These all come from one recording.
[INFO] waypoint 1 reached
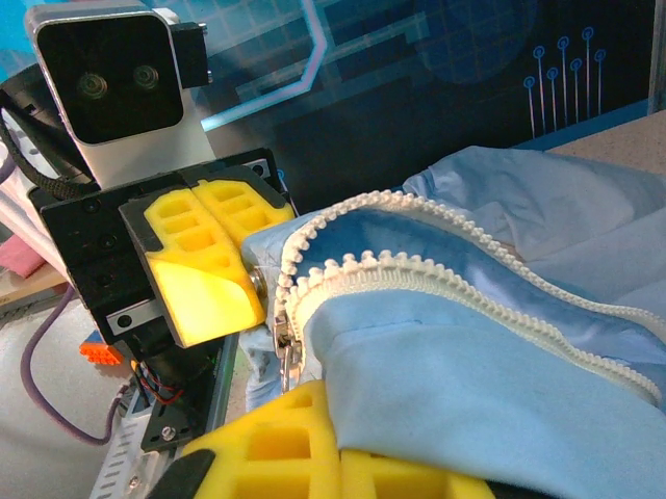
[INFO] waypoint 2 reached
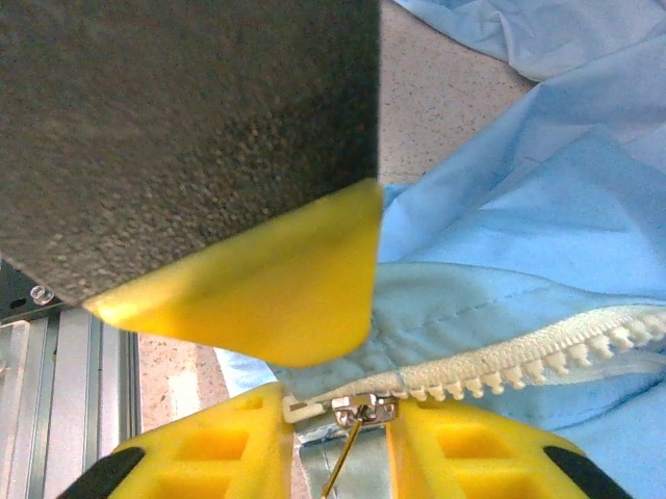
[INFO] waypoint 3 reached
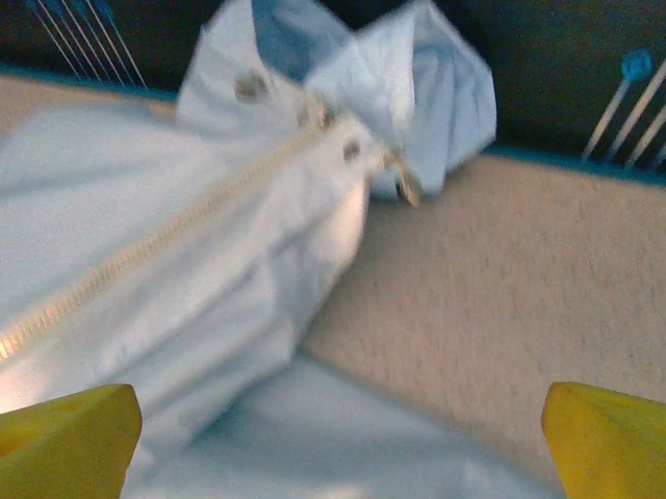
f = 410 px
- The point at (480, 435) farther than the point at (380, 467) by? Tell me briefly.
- About 34 mm.
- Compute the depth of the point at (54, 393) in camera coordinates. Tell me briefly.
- 221 mm from the camera.
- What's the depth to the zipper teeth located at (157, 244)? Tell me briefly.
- The camera is 243 mm from the zipper teeth located at (157, 244).
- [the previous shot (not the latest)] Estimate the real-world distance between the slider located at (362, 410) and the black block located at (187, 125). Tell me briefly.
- ~63 mm
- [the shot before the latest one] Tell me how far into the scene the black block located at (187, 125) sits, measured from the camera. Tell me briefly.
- Depth: 35 mm.
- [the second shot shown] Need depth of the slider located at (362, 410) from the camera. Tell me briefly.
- Looks like 79 mm.
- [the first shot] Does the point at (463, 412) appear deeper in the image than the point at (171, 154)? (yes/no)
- no
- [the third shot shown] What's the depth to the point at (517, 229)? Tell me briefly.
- Approximately 336 mm.
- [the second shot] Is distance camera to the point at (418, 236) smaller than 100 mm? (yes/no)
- no
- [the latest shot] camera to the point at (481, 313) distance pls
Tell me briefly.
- Estimated at 301 mm.
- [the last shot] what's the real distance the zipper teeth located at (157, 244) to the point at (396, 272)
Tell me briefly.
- Close to 178 mm.
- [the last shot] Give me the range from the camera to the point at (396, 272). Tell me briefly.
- It's about 326 mm away.
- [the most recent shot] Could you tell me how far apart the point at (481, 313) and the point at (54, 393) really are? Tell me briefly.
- I'd say 276 mm.
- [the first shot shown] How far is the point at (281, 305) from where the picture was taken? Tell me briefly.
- The depth is 105 mm.
